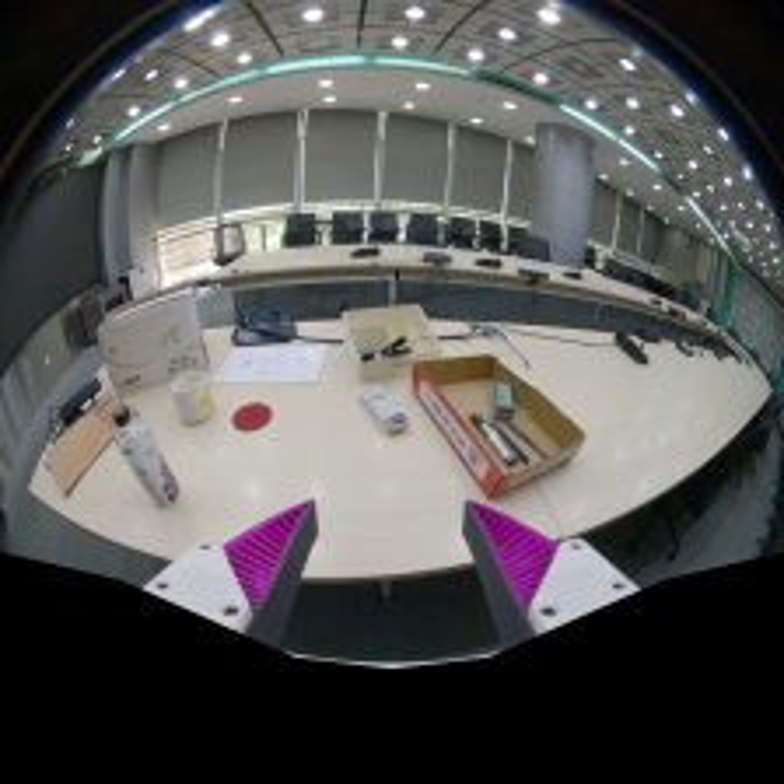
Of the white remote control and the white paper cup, the white remote control is less tall.
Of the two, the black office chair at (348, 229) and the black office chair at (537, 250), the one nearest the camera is the black office chair at (537, 250).
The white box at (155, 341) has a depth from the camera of 60.5 centimeters.
